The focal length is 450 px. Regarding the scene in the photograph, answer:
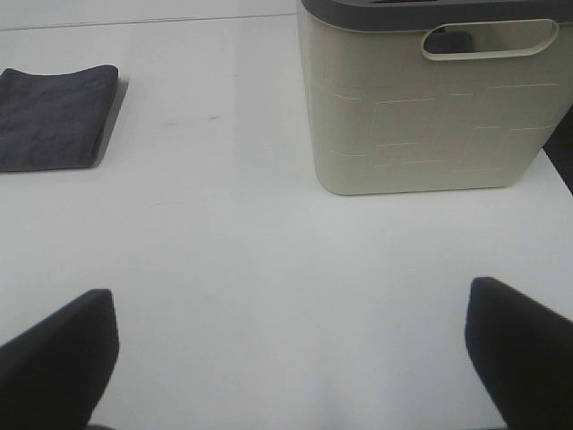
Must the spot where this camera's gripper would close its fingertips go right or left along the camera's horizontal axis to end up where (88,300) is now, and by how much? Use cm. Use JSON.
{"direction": "left", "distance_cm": 4.7}

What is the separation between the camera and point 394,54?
1.007 feet

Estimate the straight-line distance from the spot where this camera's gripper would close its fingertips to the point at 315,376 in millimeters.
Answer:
245

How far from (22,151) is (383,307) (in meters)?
0.405

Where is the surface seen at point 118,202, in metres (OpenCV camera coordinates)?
(-0.170, 0.003, 0.454)

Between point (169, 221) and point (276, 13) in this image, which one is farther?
point (276, 13)

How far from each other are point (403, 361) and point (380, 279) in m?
0.071

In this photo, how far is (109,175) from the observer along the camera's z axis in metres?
0.480

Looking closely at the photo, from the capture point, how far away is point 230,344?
35.9cm

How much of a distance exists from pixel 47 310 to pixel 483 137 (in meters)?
0.397

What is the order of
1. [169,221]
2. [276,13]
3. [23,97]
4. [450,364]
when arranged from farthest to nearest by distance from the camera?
[276,13]
[23,97]
[169,221]
[450,364]

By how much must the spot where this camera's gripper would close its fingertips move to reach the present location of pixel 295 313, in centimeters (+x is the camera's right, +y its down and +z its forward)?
(0.7, 6.4, 25.4)

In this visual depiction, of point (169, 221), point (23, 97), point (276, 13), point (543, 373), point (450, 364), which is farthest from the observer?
point (276, 13)

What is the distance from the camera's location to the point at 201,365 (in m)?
0.349

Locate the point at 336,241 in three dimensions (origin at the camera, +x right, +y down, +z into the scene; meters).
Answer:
(0.046, 0.039, 0.418)

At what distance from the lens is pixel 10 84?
1.800 feet

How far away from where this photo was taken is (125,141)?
512mm

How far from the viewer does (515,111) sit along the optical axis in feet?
1.182

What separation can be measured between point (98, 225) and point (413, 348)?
1.008ft

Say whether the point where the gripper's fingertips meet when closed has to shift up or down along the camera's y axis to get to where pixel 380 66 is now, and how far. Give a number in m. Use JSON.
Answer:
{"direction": "up", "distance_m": 0.124}

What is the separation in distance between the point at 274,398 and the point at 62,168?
327 mm

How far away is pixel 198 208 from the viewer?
448mm

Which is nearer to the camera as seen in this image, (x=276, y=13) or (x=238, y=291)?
(x=238, y=291)

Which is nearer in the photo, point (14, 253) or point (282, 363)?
point (282, 363)

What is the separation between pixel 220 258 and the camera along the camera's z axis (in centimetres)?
40.9

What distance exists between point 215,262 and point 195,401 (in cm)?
11.9

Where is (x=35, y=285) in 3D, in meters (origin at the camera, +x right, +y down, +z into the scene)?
(-0.221, 0.075, 0.398)
